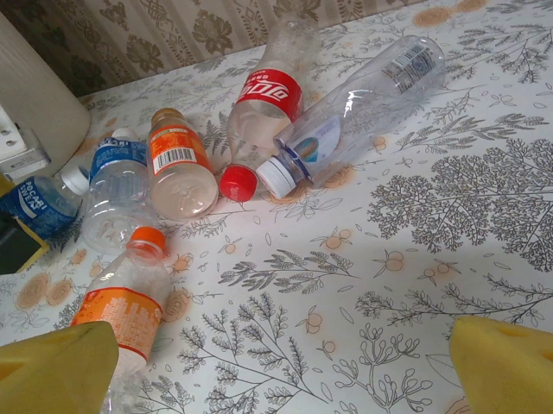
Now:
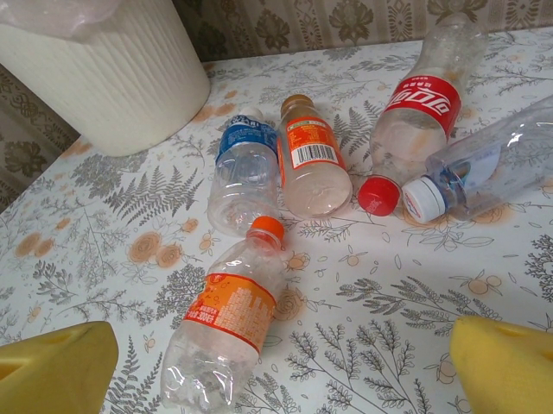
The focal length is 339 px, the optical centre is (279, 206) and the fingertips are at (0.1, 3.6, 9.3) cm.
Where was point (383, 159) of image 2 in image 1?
[250, 152]
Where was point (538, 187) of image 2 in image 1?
[372, 147]
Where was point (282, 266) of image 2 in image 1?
[165, 271]
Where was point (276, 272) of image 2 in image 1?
[159, 276]
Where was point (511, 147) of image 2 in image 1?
[350, 118]
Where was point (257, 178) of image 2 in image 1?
[129, 192]
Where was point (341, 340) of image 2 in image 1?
[225, 323]
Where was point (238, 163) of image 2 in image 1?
[107, 182]
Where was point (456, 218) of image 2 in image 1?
[312, 188]
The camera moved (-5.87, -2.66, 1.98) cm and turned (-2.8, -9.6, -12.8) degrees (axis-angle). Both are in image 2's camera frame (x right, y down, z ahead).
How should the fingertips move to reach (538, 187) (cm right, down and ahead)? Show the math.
Same point in image 1: (372, 147)
Lens distortion: small
Corrected for the turn = (372, 147) rotated by (2.8, 9.6, 12.8) degrees = (451, 156)
Shift in x = 451 − 538 = -87 px
Pixels from centre = 451 − 279 = 172 px
Depth = (focal length × move right − pixels from centre × move ahead) ÷ shift = (339 × (-5.87) − 172 × 1.98) ÷ (-87) = (-1989.93 − 340.56) ÷ (-87) = -2330.49 ÷ (-87) = 26.8 cm
Right of the camera ≈ 20.9 cm
Down from the camera ≈ -1.5 cm
From the fingertips = (right, down, depth) − fingertips = (20.9, -1.5, 26.8) − (0.1, 3.6, 9.3) = (20.8, -5.1, 17.5) cm
Between the fingers? no
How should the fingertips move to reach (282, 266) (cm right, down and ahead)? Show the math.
Same point in image 1: (165, 271)
Lens distortion: small
Corrected for the turn = (165, 271) rotated by (2.8, 9.6, 12.8) degrees = (216, 232)
Shift in x = 216 − 282 = -66 px
Pixels from centre = 216 − 279 = -63 px
Depth = (focal length × move right − pixels from centre × move ahead) ÷ shift = (339 × (-5.87) − (-63) × 1.98) ÷ (-66) = (-1989.93 − (-124.74)) ÷ (-66) = -1865.19 ÷ (-66) = 28.3 cm
Right of the camera = (x − centre x) × depth ÷ focal length = (282 − 279) × 28.3 ÷ 339 = 0.3 cm
Down from the camera = (y − centre y) × depth ÷ focal length = (266 − 206) × 28.3 ÷ 339 = 5.0 cm
From the fingertips = (right, down, depth) − fingertips = (0.3, 5.0, 28.3) − (0.1, 3.6, 9.3) = (0.2, 1.4, 19.0) cm
Between the fingers? no
